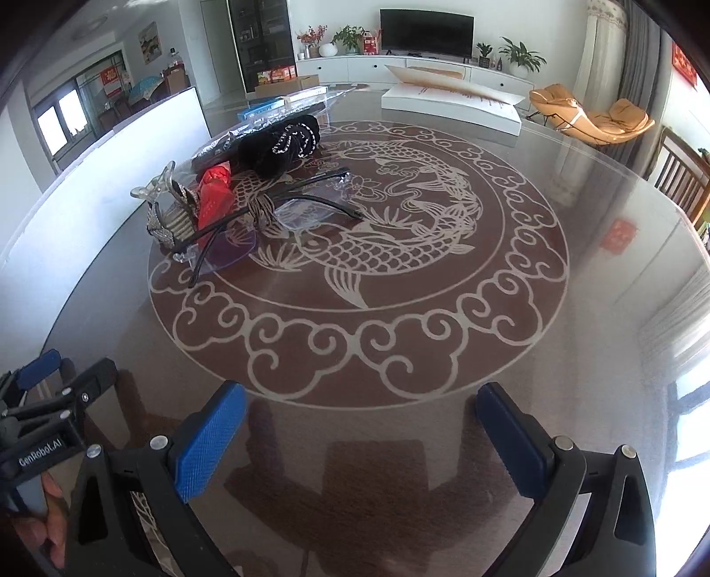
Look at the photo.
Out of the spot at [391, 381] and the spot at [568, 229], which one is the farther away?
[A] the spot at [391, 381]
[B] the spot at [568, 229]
B

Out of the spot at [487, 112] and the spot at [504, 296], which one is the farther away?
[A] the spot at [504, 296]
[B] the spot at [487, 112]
B

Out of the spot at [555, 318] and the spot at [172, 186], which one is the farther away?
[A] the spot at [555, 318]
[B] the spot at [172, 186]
B

